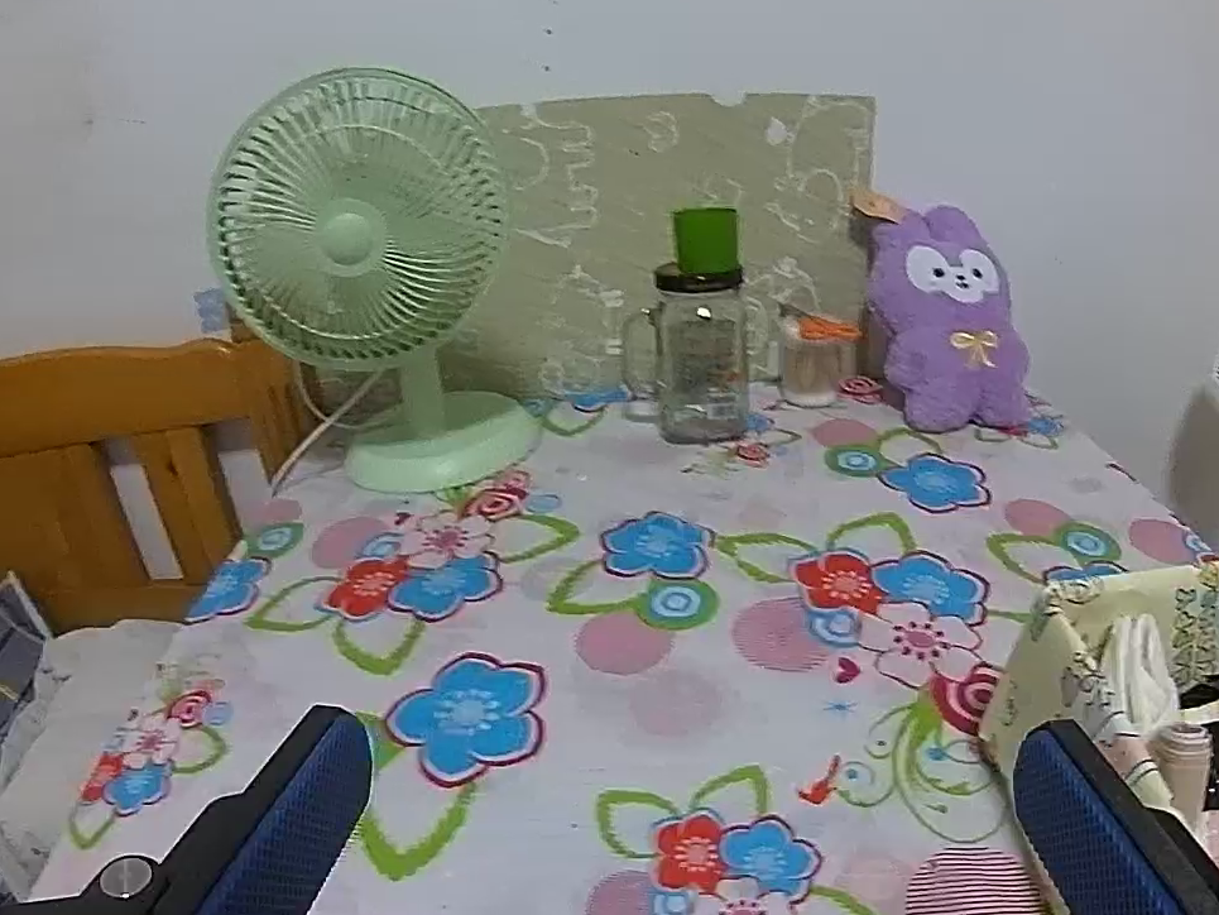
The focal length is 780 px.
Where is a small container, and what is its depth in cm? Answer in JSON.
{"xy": [696, 330], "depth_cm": 59.7}
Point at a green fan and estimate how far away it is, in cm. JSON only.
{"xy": [360, 210], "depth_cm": 43.9}
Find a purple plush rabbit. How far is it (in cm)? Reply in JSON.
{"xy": [956, 358], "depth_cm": 62.4}
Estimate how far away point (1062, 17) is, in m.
0.614
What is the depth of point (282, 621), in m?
0.436
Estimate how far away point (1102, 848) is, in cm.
8.0
